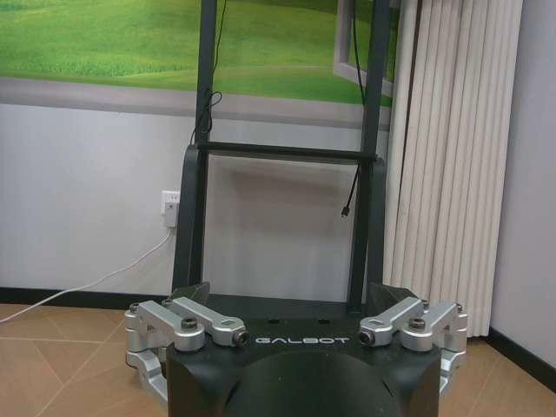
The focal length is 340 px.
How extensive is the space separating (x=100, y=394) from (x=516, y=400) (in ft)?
3.308

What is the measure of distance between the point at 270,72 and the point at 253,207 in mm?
464

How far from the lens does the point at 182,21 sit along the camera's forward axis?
1123mm

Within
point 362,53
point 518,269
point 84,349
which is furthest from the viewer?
point 362,53

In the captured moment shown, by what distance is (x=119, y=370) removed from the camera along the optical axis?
2.822 ft

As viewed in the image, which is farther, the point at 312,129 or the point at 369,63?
the point at 312,129

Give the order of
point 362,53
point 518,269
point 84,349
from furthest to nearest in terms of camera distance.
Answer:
point 362,53 → point 518,269 → point 84,349

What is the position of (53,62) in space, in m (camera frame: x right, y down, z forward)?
(-0.728, -0.493, 1.118)

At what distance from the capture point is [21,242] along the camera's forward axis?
1.179 metres

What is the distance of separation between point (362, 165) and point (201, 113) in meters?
0.524

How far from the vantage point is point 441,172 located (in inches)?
42.35

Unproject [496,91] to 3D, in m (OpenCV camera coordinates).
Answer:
(0.690, -0.372, 1.044)

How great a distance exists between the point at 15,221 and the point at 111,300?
0.427 metres

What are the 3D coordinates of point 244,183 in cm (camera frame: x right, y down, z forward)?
(-10.1, -9.7, 119.2)

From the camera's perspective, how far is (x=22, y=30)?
3.617 ft

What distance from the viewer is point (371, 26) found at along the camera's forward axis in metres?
1.150

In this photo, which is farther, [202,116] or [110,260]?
[110,260]

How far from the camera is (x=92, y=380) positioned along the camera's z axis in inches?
32.04

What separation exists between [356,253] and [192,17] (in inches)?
37.31

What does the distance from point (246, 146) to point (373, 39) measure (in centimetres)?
53.4

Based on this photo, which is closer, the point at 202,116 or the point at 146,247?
the point at 202,116

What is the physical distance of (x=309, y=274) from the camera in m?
1.241

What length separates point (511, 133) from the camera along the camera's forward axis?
1.086m
